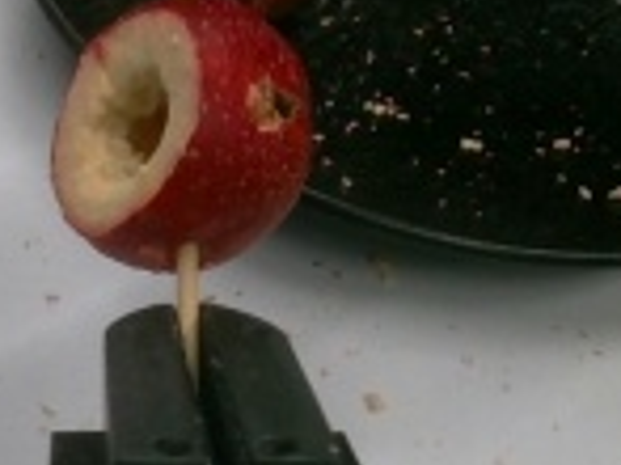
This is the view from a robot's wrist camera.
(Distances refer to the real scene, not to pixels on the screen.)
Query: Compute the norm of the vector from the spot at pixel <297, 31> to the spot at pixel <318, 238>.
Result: 6.4cm
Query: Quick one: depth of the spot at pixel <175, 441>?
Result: 7.9cm
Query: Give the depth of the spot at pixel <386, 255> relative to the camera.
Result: 21.0cm
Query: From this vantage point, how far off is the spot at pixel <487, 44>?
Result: 26.4cm
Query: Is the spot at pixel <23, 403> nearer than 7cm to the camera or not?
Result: no
